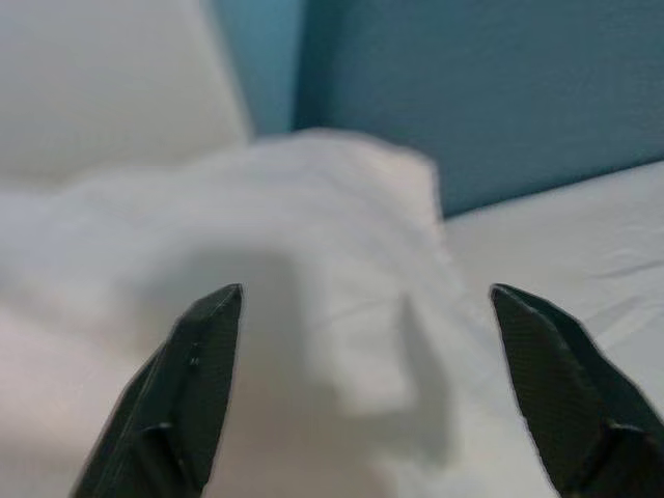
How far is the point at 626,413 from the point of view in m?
0.07

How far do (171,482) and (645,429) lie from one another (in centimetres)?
8.1

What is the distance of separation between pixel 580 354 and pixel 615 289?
467 millimetres

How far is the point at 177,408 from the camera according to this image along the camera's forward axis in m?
0.07

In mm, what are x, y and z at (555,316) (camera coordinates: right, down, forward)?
(48, 16, 91)

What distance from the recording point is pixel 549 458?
84mm

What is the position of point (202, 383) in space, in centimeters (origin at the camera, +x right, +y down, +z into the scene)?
(-2.5, 2.7, 8.2)

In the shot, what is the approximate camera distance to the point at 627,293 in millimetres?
461

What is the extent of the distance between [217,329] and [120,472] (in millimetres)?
32

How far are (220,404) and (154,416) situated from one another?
2.7cm

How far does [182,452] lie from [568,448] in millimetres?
70

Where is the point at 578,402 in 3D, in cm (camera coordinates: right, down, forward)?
(4.4, 2.9, 7.6)

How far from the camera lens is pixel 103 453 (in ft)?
0.22

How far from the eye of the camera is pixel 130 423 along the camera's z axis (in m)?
0.07

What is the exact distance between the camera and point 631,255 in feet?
1.61

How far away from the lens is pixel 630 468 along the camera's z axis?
0.224ft

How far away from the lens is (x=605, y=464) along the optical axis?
71 mm
